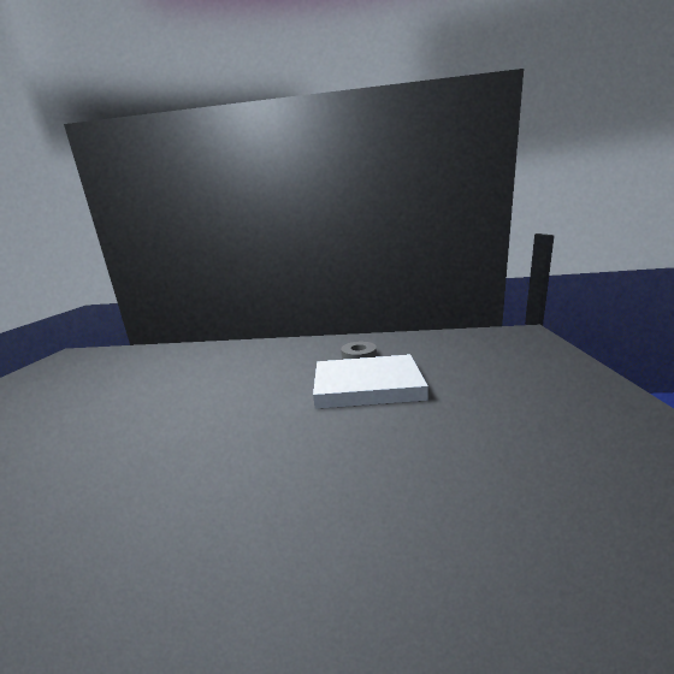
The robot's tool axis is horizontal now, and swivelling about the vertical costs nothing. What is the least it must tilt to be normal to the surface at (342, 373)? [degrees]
90 degrees

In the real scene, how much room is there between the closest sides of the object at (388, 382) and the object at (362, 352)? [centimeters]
3.3cm

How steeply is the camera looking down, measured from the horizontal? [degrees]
19 degrees

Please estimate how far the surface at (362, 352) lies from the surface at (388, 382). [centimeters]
14.6cm

